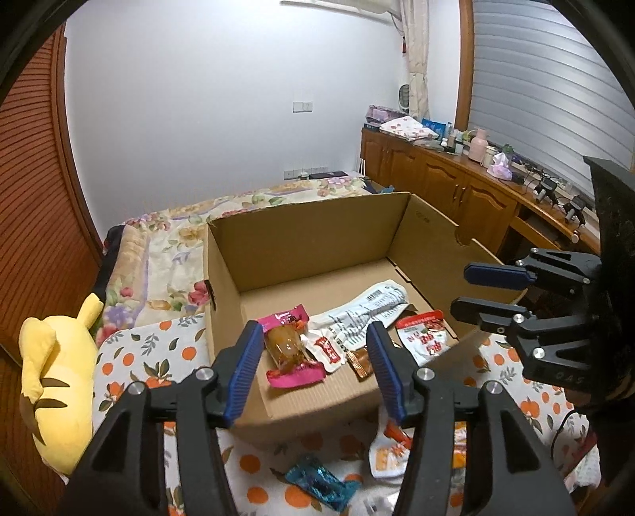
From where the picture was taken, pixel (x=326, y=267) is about 15.3 in away.
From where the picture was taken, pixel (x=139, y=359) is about 9.8 in away.
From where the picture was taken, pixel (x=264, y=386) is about 9.6 in away.
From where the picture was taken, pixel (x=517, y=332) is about 3.9 in away.
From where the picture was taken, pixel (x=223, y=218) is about 11.1 in away.
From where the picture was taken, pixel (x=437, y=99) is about 64.4 in away.
